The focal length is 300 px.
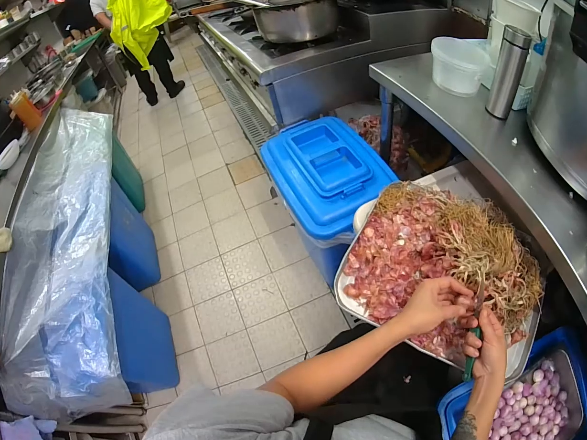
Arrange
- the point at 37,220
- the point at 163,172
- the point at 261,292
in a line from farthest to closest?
the point at 163,172
the point at 261,292
the point at 37,220

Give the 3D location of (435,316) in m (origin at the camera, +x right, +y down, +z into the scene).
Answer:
(0.215, 0.140, 0.386)

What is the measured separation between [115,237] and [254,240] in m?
0.68

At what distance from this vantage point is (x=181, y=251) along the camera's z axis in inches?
59.07

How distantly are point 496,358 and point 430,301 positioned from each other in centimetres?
15.6

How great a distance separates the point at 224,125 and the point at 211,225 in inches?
36.84

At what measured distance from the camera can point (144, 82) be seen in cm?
247.6

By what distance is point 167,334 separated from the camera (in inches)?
46.58

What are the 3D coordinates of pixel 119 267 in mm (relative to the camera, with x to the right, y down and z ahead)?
(-719, 185, 1054)

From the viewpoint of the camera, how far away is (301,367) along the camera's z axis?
373 mm

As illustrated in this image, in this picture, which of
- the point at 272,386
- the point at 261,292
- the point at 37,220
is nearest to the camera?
the point at 272,386

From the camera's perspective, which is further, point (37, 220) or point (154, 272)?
point (154, 272)

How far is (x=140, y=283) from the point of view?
1206 millimetres

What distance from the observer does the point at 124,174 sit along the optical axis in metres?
1.46

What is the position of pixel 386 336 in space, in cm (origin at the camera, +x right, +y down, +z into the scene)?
(13.3, 16.1, 37.8)

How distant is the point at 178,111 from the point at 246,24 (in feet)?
4.77

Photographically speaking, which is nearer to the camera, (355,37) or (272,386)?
(272,386)

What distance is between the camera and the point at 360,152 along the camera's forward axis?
0.86 meters

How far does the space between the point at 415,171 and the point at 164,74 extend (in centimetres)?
248.7

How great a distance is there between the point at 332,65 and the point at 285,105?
8.95 inches

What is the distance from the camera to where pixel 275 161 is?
3.108 feet

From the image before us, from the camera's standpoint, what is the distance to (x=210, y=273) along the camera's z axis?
4.609ft
